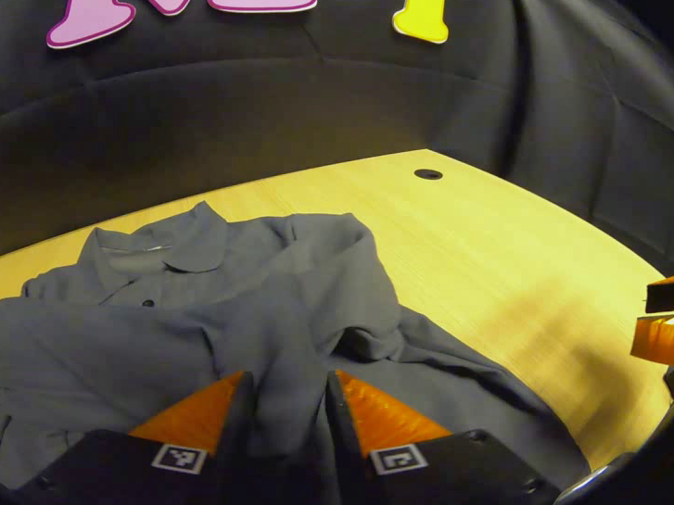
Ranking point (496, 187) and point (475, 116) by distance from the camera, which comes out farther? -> point (475, 116)
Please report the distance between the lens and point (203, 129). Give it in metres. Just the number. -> 0.355
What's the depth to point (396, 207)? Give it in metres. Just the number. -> 0.395
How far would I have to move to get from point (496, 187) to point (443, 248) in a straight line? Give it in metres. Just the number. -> 0.243
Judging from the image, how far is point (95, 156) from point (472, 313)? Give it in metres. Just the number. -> 0.501
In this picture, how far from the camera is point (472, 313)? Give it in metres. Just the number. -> 0.240
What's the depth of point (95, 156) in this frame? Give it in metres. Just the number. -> 0.290
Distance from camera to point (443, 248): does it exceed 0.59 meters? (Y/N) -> N
